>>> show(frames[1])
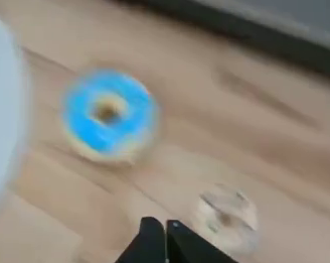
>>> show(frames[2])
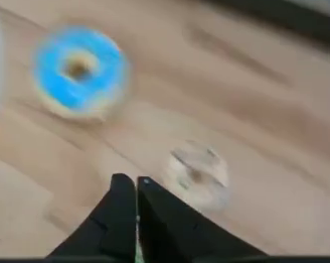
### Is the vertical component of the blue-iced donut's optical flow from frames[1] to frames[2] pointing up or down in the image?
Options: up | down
up

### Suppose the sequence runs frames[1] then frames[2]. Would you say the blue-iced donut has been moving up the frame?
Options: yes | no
yes

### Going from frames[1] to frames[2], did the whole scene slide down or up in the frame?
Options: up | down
up

